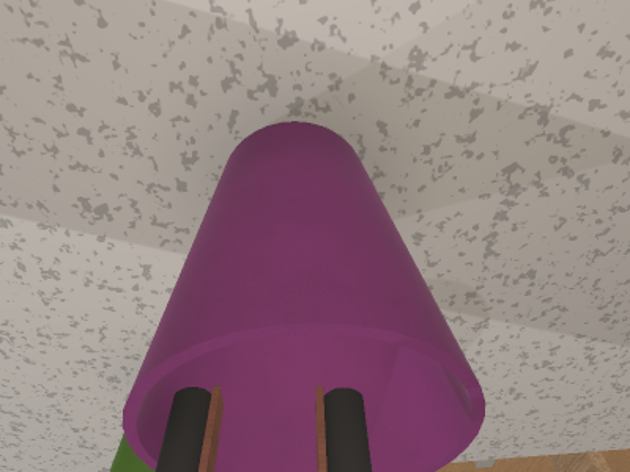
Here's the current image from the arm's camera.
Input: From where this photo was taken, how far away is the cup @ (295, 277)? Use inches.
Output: 3.6
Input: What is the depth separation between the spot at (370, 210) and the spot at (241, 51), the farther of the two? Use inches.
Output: 1.1
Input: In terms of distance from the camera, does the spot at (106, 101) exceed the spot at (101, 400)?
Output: no
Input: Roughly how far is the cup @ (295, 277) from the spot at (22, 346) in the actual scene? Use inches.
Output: 9.1
